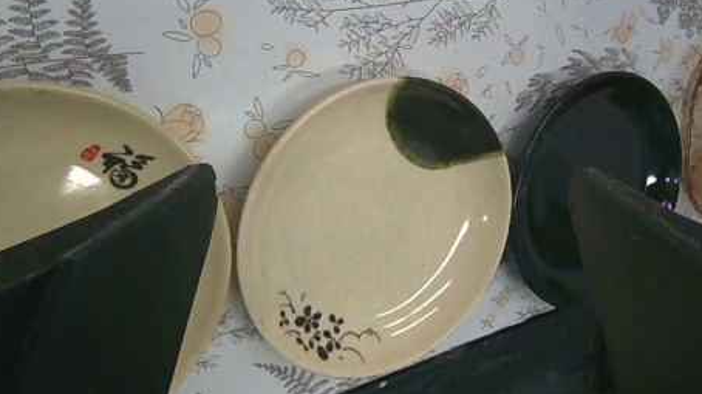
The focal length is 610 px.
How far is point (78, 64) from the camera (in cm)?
23.1
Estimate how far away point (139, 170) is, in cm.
24.3
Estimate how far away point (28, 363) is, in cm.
7.6
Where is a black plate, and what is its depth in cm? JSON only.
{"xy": [614, 125], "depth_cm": 38.3}
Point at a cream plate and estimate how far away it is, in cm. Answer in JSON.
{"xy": [376, 210], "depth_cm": 30.7}
